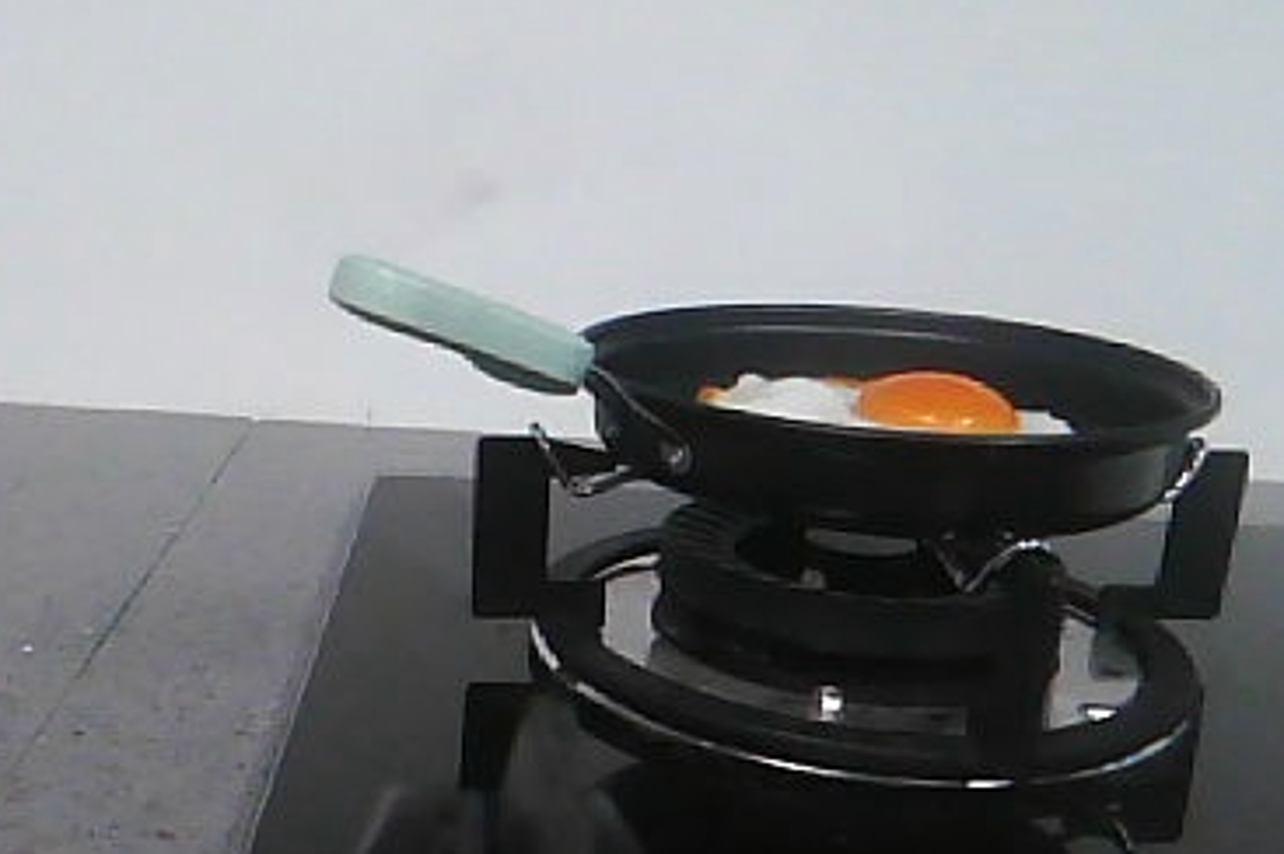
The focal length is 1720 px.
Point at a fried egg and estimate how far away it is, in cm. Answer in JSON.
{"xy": [883, 400], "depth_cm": 46.1}
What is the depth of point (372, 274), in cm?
37.0
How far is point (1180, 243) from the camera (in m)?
0.722
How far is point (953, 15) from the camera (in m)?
0.695
